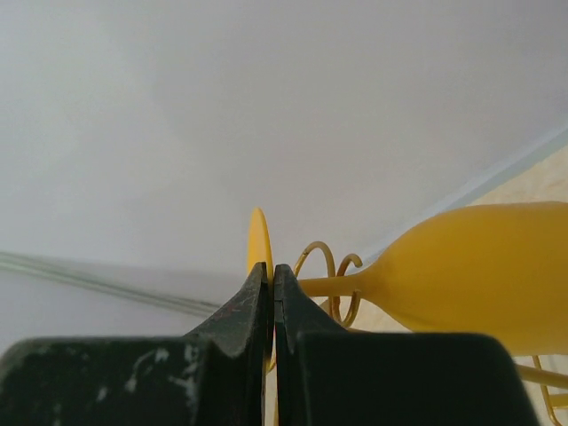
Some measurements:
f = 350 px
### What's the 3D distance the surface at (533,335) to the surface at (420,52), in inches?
14.0 in

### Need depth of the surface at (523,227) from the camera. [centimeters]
15.6 cm

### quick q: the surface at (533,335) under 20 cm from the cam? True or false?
True

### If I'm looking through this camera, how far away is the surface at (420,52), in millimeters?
404 mm

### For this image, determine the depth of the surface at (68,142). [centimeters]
58.5 cm

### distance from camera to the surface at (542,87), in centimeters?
42.1 cm

